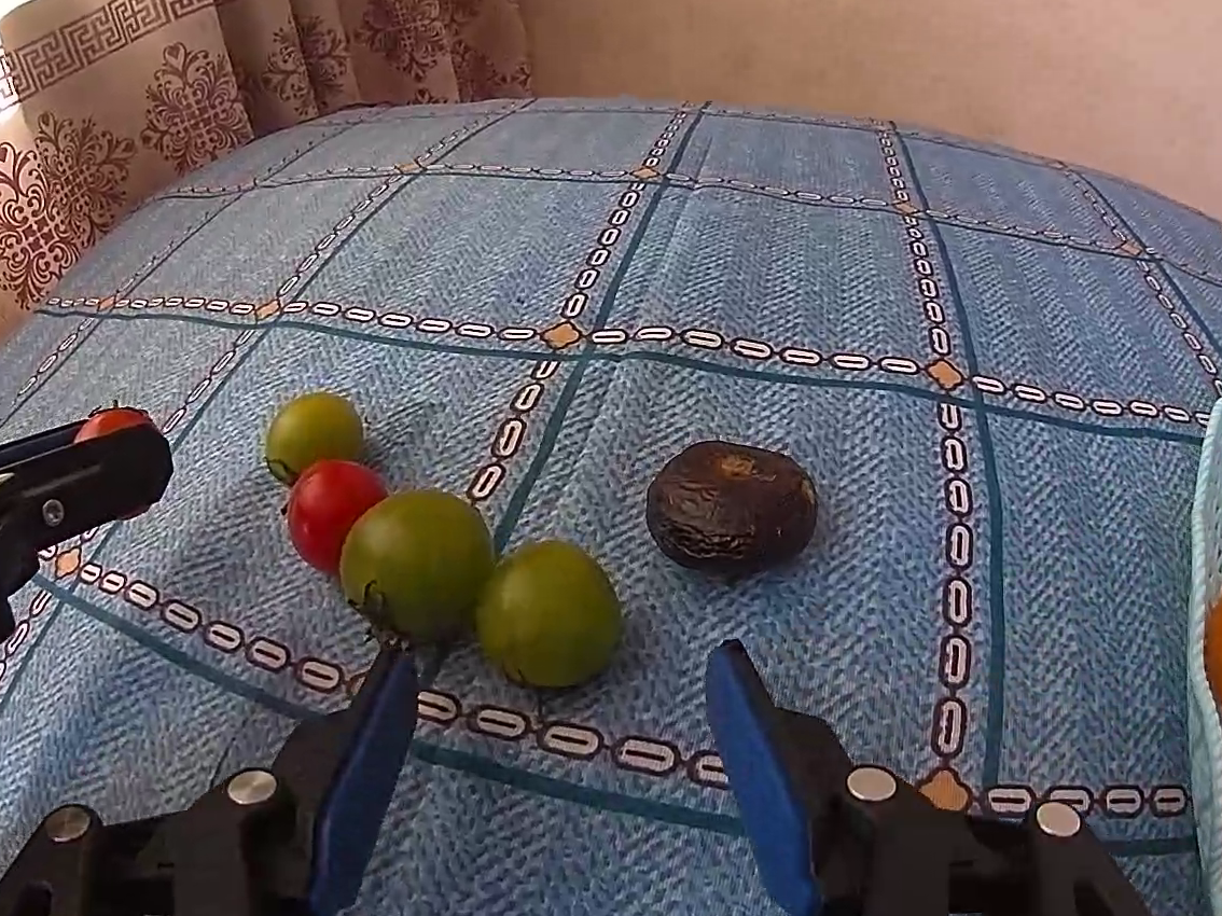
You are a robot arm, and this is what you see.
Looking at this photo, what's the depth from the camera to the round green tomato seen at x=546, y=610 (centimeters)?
approximately 12.8 cm
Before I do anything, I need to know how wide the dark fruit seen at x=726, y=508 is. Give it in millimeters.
approximately 37 mm
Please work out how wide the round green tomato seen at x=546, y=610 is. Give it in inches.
approximately 1.2 in
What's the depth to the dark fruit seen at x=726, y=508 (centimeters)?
approximately 13.6 cm
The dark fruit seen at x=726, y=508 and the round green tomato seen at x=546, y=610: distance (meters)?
approximately 0.043 m
